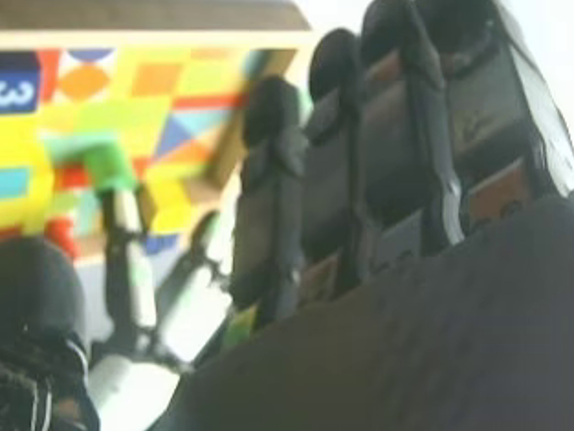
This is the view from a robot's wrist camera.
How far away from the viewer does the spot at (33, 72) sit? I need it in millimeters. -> 203 millimeters
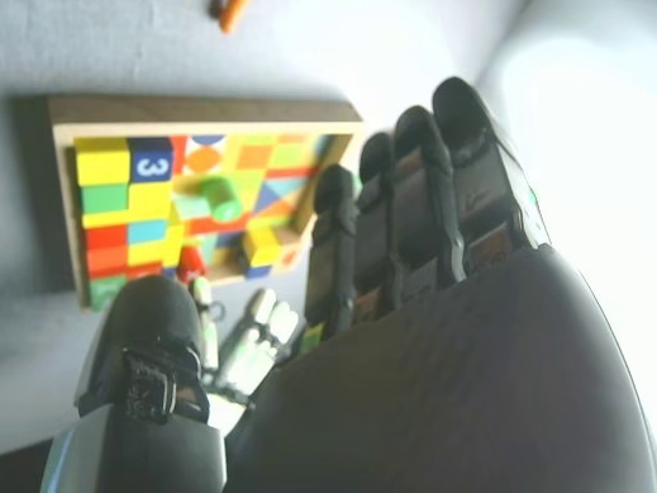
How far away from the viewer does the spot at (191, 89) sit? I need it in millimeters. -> 205 millimeters
